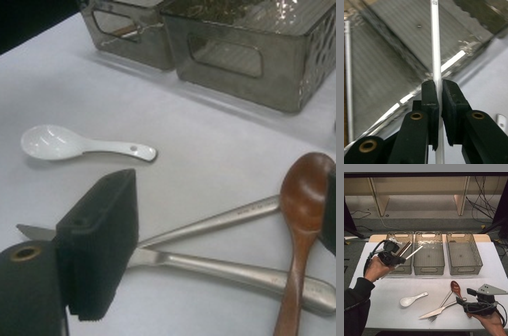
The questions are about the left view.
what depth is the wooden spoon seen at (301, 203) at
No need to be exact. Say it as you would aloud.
nineteen centimetres
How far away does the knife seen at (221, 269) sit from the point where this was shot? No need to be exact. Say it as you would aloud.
nineteen centimetres
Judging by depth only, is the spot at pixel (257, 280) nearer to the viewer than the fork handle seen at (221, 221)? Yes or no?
yes
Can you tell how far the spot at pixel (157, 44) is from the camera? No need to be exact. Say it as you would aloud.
thirty-five centimetres
